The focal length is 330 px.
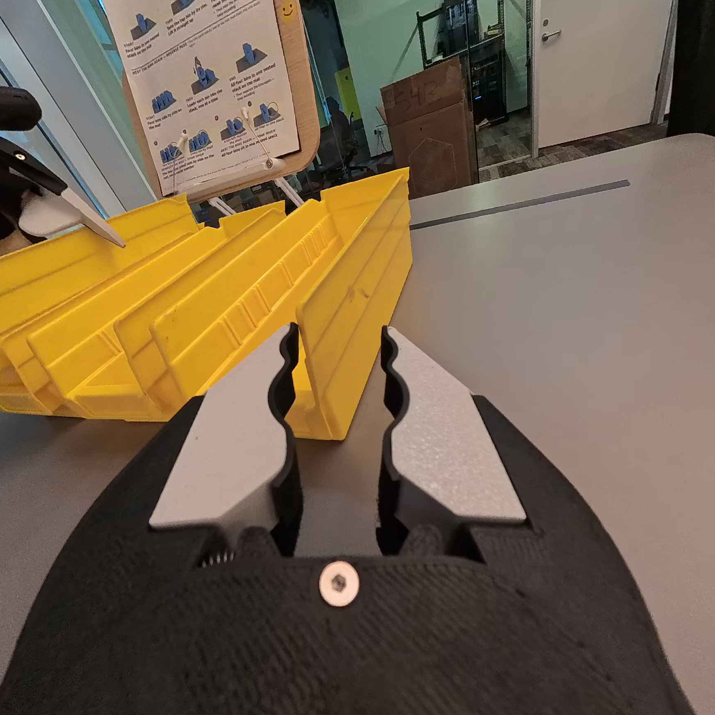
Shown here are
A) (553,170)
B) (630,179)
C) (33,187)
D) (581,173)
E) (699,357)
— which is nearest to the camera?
(699,357)

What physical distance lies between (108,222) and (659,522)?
483 millimetres

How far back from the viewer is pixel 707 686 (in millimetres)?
104

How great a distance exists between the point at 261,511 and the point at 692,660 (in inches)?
5.70

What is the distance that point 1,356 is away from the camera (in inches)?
10.55

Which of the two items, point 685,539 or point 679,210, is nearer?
point 685,539

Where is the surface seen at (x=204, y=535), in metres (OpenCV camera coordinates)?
(-0.028, 0.033, 0.060)

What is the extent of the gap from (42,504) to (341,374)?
255 millimetres

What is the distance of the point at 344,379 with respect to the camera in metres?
0.204

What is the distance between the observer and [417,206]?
1.929 ft

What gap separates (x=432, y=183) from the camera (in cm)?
260.9

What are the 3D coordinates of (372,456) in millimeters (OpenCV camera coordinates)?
(8, 59, 200)

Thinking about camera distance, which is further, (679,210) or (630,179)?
(630,179)

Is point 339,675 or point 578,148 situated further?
point 578,148

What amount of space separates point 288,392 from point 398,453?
0.045 m

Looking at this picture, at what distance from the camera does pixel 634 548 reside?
0.135 meters

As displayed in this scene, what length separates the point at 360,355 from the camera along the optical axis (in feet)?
0.748

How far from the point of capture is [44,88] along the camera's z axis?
2.552m

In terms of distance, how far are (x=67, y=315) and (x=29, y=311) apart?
0.150 feet

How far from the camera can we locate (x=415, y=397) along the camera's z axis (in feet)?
0.304

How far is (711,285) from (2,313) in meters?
0.538

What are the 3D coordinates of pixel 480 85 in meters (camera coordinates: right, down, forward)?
(1.688, -3.772, 4.632)

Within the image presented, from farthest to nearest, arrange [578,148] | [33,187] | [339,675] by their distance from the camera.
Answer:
[578,148] > [33,187] > [339,675]
